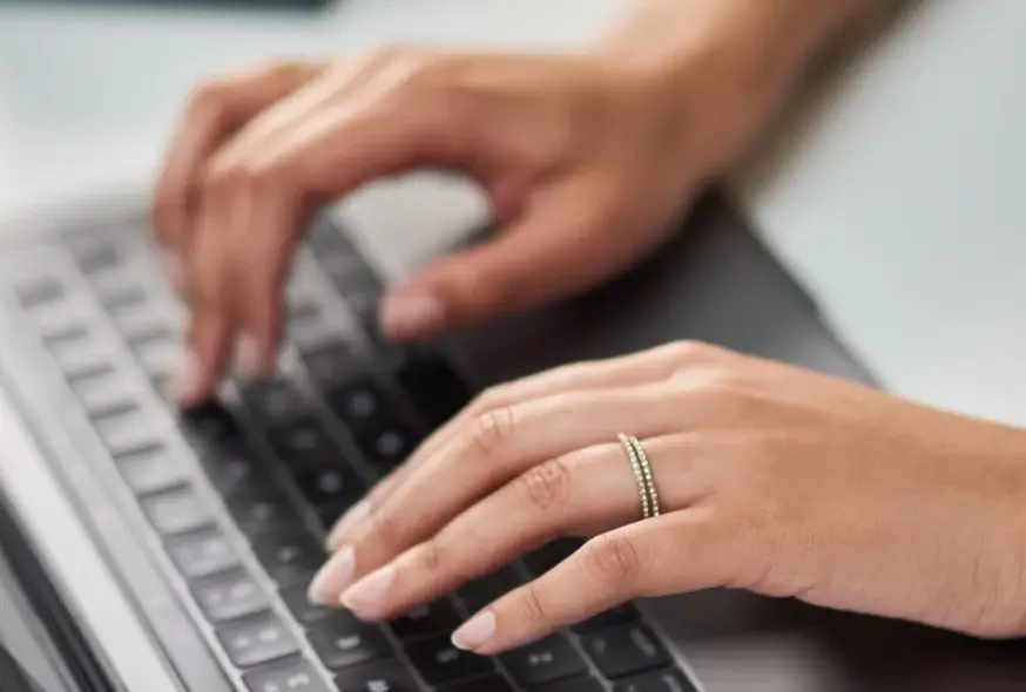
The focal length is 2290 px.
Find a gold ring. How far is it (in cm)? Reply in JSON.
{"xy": [641, 475], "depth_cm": 46.8}
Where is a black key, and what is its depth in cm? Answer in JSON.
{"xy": [625, 650], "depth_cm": 46.5}
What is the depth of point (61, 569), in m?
0.480
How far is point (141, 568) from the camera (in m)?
0.482
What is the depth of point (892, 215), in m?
0.563
